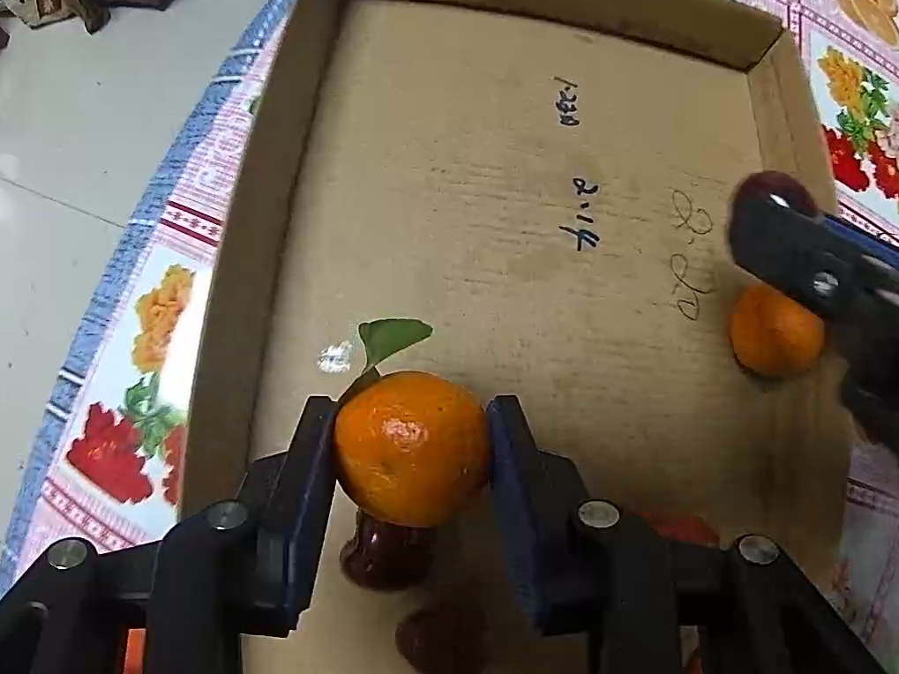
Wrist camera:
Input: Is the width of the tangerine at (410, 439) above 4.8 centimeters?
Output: no
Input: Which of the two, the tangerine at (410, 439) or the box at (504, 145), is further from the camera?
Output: The box, by depth.
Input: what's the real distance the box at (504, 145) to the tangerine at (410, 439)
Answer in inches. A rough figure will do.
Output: About 5 inches, straight-line.
